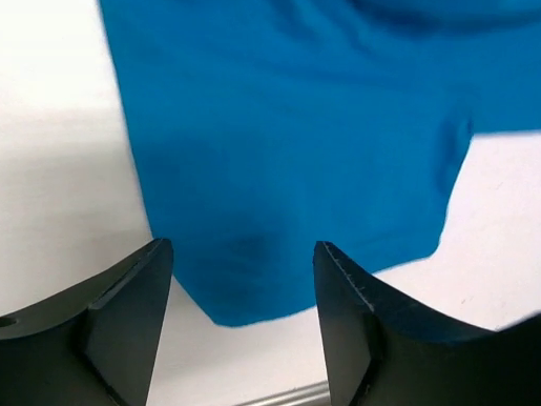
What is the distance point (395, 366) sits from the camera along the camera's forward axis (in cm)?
6.2

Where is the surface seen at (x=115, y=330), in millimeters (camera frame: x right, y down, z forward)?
(-35, 29, 92)

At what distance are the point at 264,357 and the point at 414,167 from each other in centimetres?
13.8

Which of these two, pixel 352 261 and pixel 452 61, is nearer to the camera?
pixel 352 261

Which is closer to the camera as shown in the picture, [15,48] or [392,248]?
[15,48]

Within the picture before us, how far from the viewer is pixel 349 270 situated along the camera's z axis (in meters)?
0.11

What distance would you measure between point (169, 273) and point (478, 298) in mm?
229

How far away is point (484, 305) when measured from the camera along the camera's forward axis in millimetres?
291

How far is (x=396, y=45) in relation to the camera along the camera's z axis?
199 mm

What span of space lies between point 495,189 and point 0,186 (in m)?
0.26

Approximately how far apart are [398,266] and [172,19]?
0.18 metres

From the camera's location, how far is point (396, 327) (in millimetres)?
72

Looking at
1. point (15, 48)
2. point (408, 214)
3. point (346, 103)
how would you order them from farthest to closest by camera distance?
1. point (408, 214)
2. point (346, 103)
3. point (15, 48)

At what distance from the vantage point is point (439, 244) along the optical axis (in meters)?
0.26

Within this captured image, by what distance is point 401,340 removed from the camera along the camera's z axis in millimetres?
61

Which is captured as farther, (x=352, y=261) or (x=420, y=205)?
(x=420, y=205)

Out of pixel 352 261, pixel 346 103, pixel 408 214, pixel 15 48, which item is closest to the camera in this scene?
pixel 352 261

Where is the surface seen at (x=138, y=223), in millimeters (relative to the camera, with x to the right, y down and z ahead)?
(-62, 10, 190)

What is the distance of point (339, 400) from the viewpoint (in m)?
0.10

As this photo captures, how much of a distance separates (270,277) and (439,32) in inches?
5.92

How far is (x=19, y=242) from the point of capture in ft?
0.58

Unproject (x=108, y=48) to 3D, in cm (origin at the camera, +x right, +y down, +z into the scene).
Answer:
(-6.4, -6.1, 16.1)

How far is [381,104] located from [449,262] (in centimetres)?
11.8
